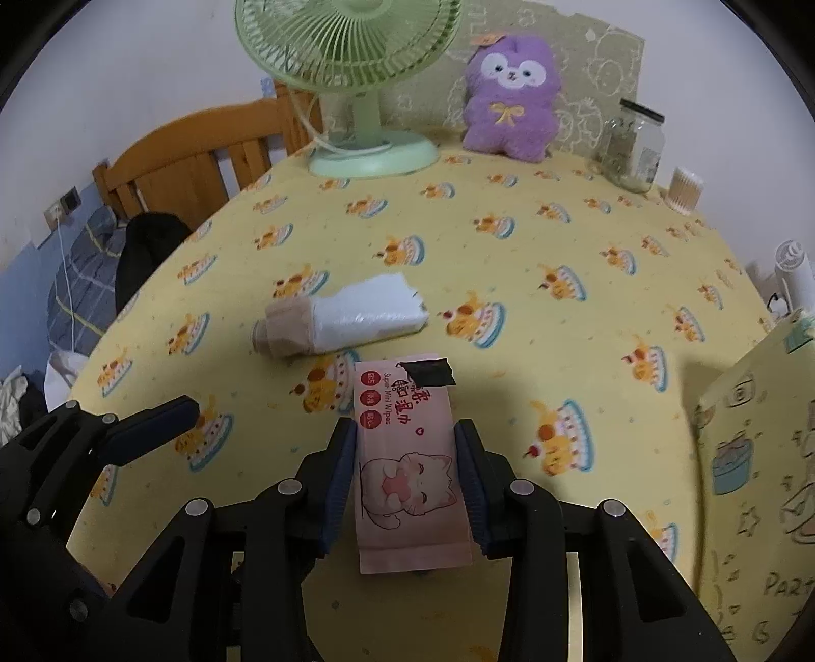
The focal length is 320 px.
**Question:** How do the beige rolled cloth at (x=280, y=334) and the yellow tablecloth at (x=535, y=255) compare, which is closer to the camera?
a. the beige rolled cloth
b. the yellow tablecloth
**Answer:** a

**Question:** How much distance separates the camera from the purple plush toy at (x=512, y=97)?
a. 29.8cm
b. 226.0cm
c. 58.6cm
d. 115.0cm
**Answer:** a

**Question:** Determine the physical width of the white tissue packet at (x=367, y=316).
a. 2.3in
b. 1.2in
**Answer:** b

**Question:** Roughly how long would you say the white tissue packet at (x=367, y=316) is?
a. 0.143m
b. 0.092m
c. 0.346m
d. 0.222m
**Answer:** b

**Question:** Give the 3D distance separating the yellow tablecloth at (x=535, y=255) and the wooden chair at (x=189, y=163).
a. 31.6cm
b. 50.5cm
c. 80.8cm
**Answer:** c

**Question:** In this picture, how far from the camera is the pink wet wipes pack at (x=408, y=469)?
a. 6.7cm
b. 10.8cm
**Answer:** b

